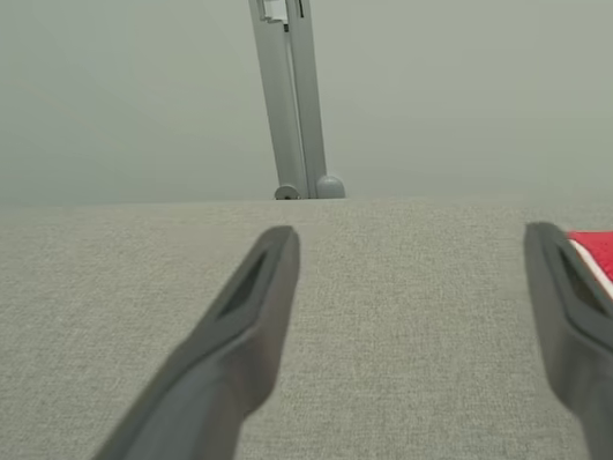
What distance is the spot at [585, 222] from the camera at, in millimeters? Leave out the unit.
426
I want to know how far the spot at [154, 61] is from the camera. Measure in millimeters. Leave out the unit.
770
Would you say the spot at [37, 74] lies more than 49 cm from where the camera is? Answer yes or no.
yes
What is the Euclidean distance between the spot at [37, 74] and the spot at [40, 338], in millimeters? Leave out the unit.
552
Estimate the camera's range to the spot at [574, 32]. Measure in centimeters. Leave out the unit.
65.7
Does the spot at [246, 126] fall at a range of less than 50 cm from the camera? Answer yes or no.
no
